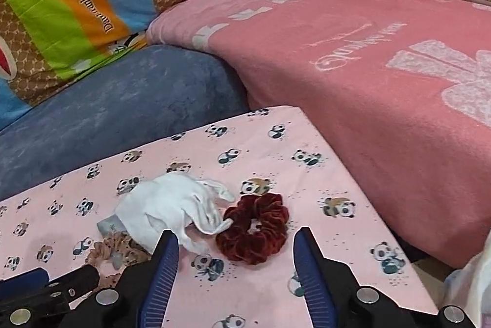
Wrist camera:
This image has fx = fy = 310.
Would the dark red scrunchie make it through a 3cm-wide passage? no
Pick the farther one: the pink blanket at (x=466, y=117) or the blue cushion. blue cushion
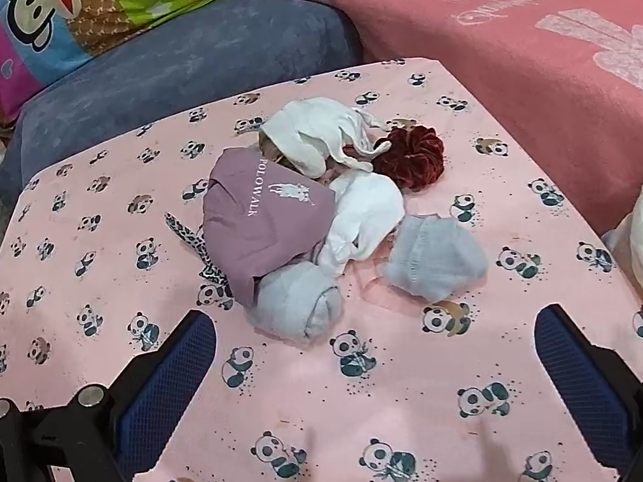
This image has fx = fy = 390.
Pick the farther one: the blue cushion or the purple cloth. blue cushion
